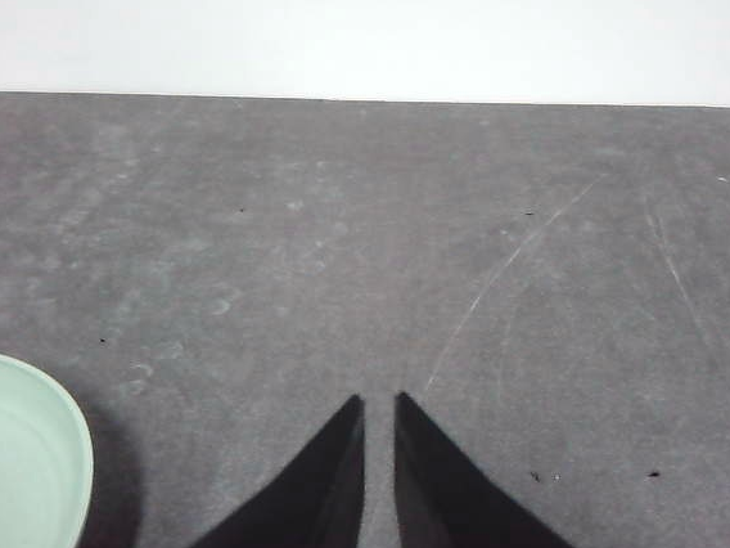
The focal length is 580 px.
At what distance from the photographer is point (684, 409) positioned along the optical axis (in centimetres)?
28.7

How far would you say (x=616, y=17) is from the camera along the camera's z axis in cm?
63.6

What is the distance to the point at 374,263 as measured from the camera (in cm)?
39.3

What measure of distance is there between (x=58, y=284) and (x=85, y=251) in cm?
4.0

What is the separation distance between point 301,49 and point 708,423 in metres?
0.55

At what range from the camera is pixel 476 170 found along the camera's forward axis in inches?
20.90

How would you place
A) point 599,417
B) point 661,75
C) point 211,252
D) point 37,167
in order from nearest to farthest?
point 599,417 < point 211,252 < point 37,167 < point 661,75

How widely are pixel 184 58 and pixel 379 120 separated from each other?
23.2cm

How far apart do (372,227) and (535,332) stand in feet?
0.51

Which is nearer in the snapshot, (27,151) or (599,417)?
(599,417)

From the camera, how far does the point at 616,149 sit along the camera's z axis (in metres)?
0.59

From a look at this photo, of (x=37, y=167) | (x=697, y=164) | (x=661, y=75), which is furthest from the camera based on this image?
(x=661, y=75)

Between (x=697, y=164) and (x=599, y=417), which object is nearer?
(x=599, y=417)

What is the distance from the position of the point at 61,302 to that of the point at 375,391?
0.20 meters

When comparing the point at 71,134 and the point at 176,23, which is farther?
the point at 176,23

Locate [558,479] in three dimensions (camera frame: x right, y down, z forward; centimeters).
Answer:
(8.4, 8.9, 25.1)

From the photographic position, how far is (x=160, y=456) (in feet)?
0.84

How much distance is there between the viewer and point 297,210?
456mm

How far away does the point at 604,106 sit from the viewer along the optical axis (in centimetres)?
69.8

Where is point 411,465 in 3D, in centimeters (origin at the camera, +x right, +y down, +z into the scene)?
(0.8, 3.1, 9.4)

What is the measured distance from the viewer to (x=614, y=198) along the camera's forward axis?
489mm

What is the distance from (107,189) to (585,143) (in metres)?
0.46

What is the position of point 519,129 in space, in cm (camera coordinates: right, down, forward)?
(16.9, -15.8, 63.0)
